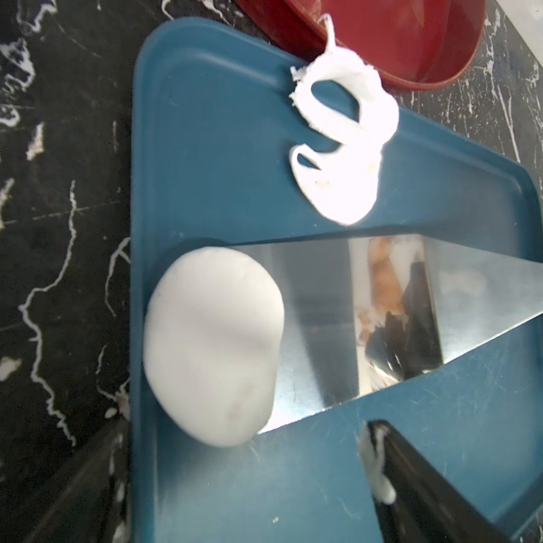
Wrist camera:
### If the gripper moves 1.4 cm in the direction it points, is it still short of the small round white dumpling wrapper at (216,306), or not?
Yep.

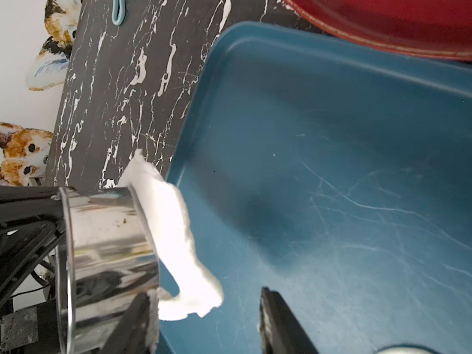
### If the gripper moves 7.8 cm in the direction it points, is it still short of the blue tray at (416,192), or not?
Nope.

